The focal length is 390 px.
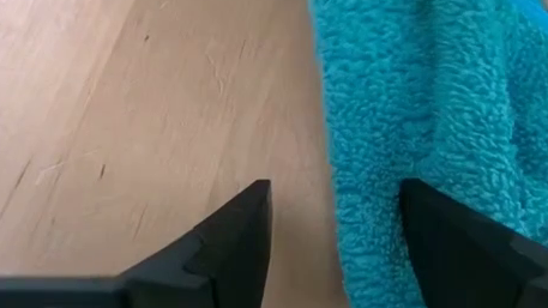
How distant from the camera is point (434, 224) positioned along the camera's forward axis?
3.31 inches

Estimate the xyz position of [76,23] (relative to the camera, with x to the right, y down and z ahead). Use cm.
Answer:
(-6.3, -4.2, 12.6)

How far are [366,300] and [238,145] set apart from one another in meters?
0.055

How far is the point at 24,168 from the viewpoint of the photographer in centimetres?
11.6

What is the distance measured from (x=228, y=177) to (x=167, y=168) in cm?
1.8

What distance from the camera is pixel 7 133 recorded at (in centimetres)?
11.9

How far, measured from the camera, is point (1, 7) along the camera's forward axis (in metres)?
0.129

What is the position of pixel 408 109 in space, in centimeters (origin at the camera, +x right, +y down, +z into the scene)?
(3.8, -1.3, 10.8)

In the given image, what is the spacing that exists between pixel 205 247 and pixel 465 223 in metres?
0.051

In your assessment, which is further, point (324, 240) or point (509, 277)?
point (324, 240)

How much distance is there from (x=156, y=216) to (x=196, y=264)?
0.167 ft

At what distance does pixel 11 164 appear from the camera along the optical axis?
0.117 meters

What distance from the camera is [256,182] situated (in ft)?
0.352

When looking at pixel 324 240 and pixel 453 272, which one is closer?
pixel 453 272

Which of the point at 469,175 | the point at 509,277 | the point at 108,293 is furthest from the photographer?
the point at 469,175

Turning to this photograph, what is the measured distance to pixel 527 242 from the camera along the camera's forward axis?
0.226 ft

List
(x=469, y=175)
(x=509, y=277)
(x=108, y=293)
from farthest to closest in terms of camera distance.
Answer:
(x=469, y=175)
(x=509, y=277)
(x=108, y=293)

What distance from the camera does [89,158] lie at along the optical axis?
11.6 centimetres

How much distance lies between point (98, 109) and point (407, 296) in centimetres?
10.2

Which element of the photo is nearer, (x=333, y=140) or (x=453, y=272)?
(x=453, y=272)

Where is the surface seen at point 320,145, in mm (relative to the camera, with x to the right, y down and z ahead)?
(14, -2, 113)

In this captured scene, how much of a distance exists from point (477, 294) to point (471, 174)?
4.1cm

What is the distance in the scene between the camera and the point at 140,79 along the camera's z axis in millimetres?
120
